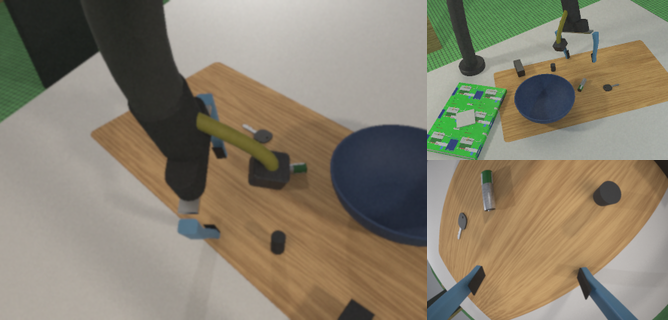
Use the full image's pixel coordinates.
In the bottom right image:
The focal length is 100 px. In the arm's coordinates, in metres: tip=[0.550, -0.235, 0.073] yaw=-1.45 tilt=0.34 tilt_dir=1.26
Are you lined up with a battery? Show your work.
Battery: pixel (488, 190)
Where the gripper would land: (535, 265)
Offset right in the picture ≈ -0.051 m
Offset up in the picture ≈ 0.085 m
Picture right, in the arm's axes = (cos(yaw), sin(yaw)) = (cos(-1.45), sin(-1.45)) = (0.121, -0.993)
Picture up, in the arm's axes = (-sin(yaw), cos(yaw)) = (0.993, 0.121)
Move = offset right × picture right + offset up × picture up = -0.051 × (0.121, -0.993) + 0.085 × (0.993, 0.121) = (0.078, 0.061) m
Goal = tip + move = (0.550, -0.235) + (0.078, 0.061) = (0.628, -0.174) m
Length of the move = √(0.078² + 0.061²) = 0.099 m
Lined up (within 0.02 m)? 0.099 ≥ 0.02, so no
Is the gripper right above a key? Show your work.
Key: pixel (462, 223)
Where the gripper would land: (535, 265)
Offset right in the picture ≈ -0.127 m
Offset up in the picture ≈ 0.049 m
Picture right, in the arm's axes = (cos(yaw), sin(yaw)) = (cos(-1.45), sin(-1.45)) = (0.121, -0.993)
Picture up, in the arm's axes = (-sin(yaw), cos(yaw)) = (0.993, 0.121)
Move = offset right × picture right + offset up × picture up = -0.127 × (0.121, -0.993) + 0.049 × (0.993, 0.121) = (0.033, 0.132) m
Goal = tip + move = (0.550, -0.235) + (0.033, 0.132) = (0.583, -0.103) m
Length of the move = √(0.033² + 0.132²) = 0.136 m
Lined up (within 0.02 m)? 0.136 ≥ 0.02, so no
